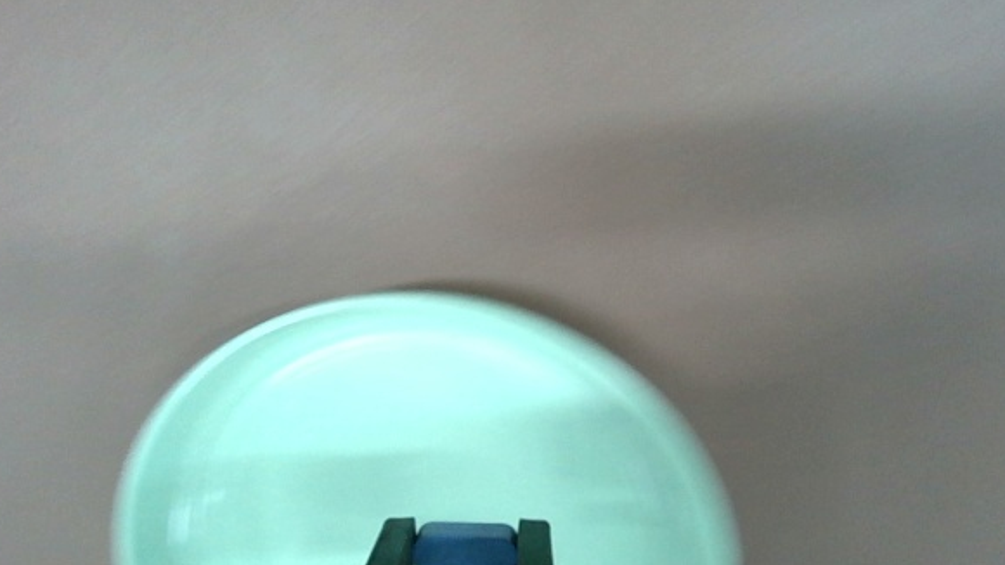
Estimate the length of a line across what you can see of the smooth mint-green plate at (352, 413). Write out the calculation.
True size ~ 19.0 cm
Edges: (127, 465), (708, 459)
Size in the image = sqrt((708 - 127)**2 + (465 - 459)**2) = 581 px
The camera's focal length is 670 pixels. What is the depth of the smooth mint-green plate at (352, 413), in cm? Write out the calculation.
Depth = focal length * true size / size in the image = 670 * 19.0 / 581 = 21.9 cm
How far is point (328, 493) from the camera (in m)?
0.24
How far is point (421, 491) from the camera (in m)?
0.23
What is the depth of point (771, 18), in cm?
19.1
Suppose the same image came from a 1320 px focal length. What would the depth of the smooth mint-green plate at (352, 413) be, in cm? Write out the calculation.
Depth = focal length * true size / size in the image = 1320 * 19.0 / 581 = 43.2 cm
